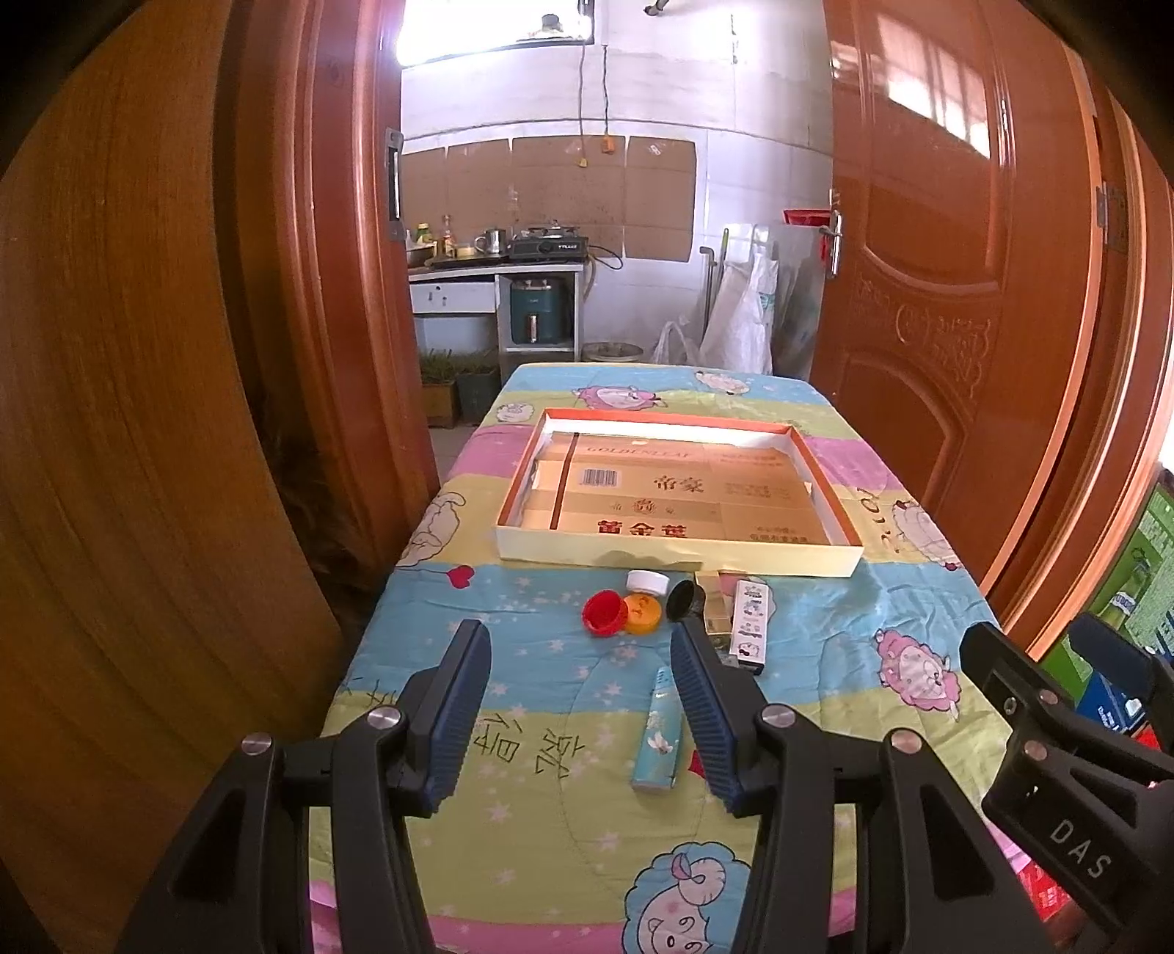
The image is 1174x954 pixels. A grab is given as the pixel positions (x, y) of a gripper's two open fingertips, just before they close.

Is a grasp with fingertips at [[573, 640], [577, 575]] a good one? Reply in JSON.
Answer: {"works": false, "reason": "slips"}

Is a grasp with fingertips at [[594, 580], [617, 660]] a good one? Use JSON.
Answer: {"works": true}

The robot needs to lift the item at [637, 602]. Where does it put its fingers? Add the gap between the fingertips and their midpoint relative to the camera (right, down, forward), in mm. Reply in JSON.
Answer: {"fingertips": [[605, 586], [624, 648]], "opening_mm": 58, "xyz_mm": [21, 70, 305]}

